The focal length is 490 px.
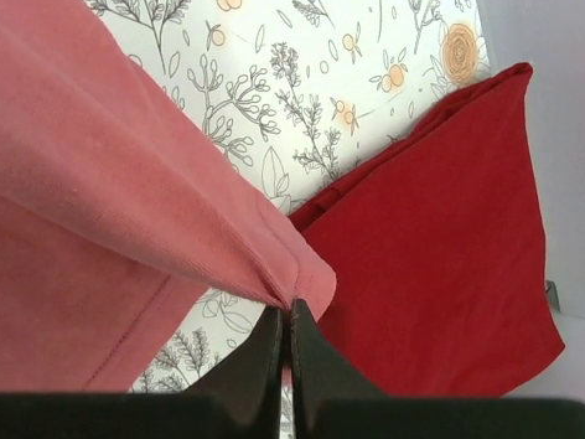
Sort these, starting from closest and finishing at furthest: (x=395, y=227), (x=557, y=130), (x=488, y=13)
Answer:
(x=395, y=227), (x=488, y=13), (x=557, y=130)

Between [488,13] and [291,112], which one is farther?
[488,13]

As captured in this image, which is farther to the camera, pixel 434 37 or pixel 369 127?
pixel 434 37

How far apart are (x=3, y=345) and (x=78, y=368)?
0.099ft

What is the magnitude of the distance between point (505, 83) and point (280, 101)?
0.165 m

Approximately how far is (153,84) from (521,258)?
29.4 cm

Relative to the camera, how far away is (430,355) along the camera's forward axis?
311 millimetres

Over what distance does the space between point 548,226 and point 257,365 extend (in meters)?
0.422

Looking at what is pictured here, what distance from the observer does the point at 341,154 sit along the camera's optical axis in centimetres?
28.0

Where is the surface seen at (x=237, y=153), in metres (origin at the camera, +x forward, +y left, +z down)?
(0.239, 0.027, -0.032)

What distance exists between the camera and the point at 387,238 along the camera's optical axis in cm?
27.7

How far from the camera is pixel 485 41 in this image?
0.355 meters

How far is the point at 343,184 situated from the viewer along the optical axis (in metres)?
0.263

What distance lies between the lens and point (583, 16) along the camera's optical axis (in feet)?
1.078

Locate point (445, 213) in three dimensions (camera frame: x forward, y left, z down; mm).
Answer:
(307, -96, -3)

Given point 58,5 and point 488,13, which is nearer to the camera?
point 58,5

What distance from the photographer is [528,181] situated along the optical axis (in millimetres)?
358

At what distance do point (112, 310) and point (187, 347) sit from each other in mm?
48

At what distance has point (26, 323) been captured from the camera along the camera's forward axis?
0.185 meters

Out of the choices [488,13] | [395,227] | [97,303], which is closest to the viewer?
[97,303]

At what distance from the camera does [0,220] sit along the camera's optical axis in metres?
0.175

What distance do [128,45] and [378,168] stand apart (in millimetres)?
138

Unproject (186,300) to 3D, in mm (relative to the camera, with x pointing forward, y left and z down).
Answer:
(221, 49, 37)
